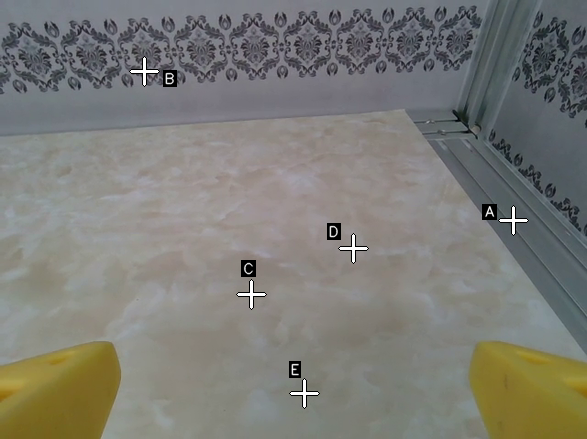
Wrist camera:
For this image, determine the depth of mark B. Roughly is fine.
48 centimetres
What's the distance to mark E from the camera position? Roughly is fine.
22 centimetres
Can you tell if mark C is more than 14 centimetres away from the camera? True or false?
true
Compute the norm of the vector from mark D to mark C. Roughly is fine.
10 centimetres
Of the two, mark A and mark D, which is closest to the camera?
mark D
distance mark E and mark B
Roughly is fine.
45 centimetres
